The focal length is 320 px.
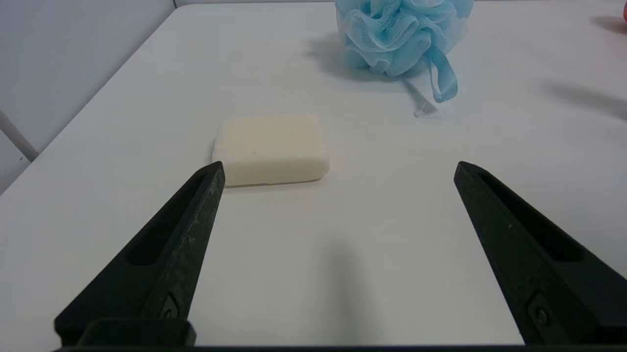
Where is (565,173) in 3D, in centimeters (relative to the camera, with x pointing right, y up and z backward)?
(19.7, 0.3, -24.4)

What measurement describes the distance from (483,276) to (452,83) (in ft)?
0.590

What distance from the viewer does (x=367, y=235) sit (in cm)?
20.8

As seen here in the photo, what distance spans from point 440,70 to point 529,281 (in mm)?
264

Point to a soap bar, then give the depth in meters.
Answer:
(271,148), 0.230 meters

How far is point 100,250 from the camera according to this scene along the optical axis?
203 mm

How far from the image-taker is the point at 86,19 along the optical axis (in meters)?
0.343

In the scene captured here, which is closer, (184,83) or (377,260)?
(377,260)

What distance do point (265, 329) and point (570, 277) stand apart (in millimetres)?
139

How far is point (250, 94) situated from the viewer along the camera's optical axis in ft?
1.108

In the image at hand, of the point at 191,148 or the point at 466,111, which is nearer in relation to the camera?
the point at 191,148

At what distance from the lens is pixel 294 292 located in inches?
7.11

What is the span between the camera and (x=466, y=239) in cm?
20.4

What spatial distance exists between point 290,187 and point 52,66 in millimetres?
262

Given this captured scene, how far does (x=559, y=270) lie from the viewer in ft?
0.245

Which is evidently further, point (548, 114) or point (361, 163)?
point (548, 114)

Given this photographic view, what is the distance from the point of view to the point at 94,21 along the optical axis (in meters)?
0.356

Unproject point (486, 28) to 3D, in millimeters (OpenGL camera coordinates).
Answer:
(255, 221, -461)
